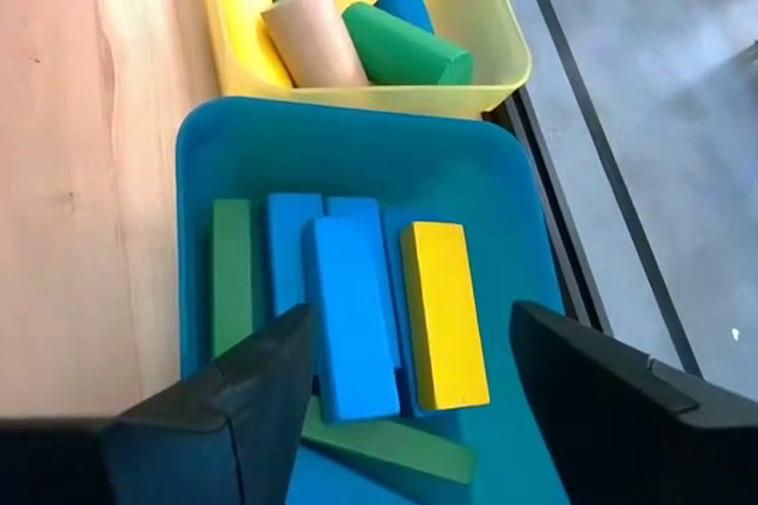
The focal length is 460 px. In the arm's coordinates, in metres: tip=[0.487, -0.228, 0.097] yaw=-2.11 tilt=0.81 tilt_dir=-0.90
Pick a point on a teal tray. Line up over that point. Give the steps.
Teal tray: at (211, 155)
Going straight down, the gripper lands at: (332, 364)
Gap right in the picture ≈ -0.051 m
Gap up in the picture ≈ 0.062 m
Picture right, in the arm's axes = (cos(yaw), sin(yaw)) = (cos(-2.11), sin(-2.11)) = (-0.513, -0.858)
Picture up, in the arm's axes = (-sin(yaw), cos(yaw)) = (0.858, -0.513)
Move = gap right × picture right + gap up × picture up = -0.051 × (-0.513, -0.858) + 0.062 × (0.858, -0.513) = (0.079, 0.012) m
Target = tip + move = (0.487, -0.228) + (0.079, 0.012) = (0.566, -0.216) m
Distance to move = √(0.079² + 0.012²) = 0.080 m
Lined up already (within 0.02 m)? 0.080 ≥ 0.02, so no
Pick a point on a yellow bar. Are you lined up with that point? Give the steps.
Yellow bar: at (441, 312)
Going straight down, the gripper lands at: (332, 364)
Gap right in the picture ≈ 0.044 m
Gap up in the picture ≈ 0.023 m
Picture right, in the arm's axes = (cos(yaw), sin(yaw)) = (cos(-2.11), sin(-2.11)) = (-0.513, -0.858)
Picture up, in the arm's axes = (-sin(yaw), cos(yaw)) = (0.858, -0.513)
Move = gap right × picture right + gap up × picture up = 0.044 × (-0.513, -0.858) + 0.023 × (0.858, -0.513) = (-0.003, -0.050) m
Target = tip + move = (0.487, -0.228) + (-0.003, -0.050) = (0.484, -0.278) m
Distance to move = √((-0.003)² + (-0.050)²) = 0.050 m
Lined up (within 0.02 m)? 0.050 ≥ 0.02, so no
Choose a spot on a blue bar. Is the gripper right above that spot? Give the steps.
Blue bar: at (348, 316)
Going straight down, the gripper lands at: (332, 364)
Gap right in the picture ≈ 0.006 m
Gap up in the picture ≈ 0.017 m
Picture right, in the arm's axes = (cos(yaw), sin(yaw)) = (cos(-2.11), sin(-2.11)) = (-0.513, -0.858)
Picture up, in the arm's axes = (-sin(yaw), cos(yaw)) = (0.858, -0.513)
Move = gap right × picture right + gap up × picture up = 0.006 × (-0.513, -0.858) + 0.017 × (0.858, -0.513) = (0.012, -0.014) m
Target = tip + move = (0.487, -0.228) + (0.012, -0.014) = (0.499, -0.242) m
Distance to move = √(0.012² + (-0.014)²) = 0.018 m
Lined up (within 0.02 m)? 0.018 < 0.02, so yes
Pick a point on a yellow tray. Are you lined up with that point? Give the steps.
Yellow tray: at (507, 70)
Going straight down, the gripper lands at: (332, 364)
Gap right in the picture ≈ 0.063 m
Gap up in the picture ≈ 0.121 m
Picture right, in the arm's axes = (cos(yaw), sin(yaw)) = (cos(-2.11), sin(-2.11)) = (-0.513, -0.858)
Picture up, in the arm's axes = (-sin(yaw), cos(yaw)) = (0.858, -0.513)
Move = gap right × picture right + gap up × picture up = 0.063 × (-0.513, -0.858) + 0.121 × (0.858, -0.513) = (0.071, -0.116) m
Target = tip + move = (0.487, -0.228) + (0.071, -0.116) = (0.558, -0.344) m
Distance to move = √(0.071² + (-0.116)²) = 0.136 m
Lined up (within 0.02 m)? 0.136 ≥ 0.02, so no
